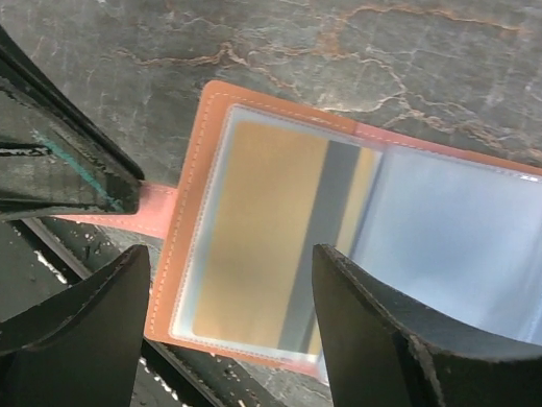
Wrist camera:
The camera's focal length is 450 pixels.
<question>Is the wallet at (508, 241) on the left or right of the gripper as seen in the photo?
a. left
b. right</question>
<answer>b</answer>
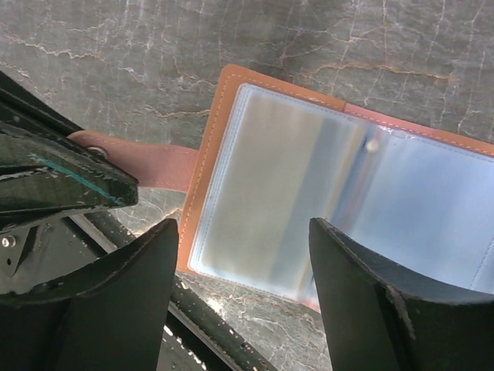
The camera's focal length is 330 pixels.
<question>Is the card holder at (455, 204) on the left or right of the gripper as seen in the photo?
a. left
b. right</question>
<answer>b</answer>
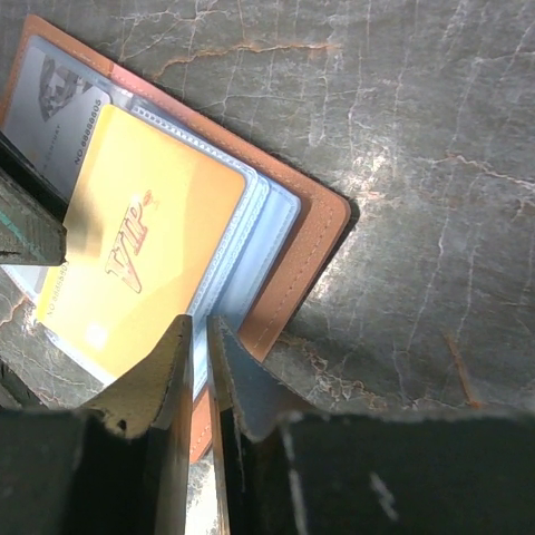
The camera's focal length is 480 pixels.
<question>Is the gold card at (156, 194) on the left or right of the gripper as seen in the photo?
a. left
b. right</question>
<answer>a</answer>
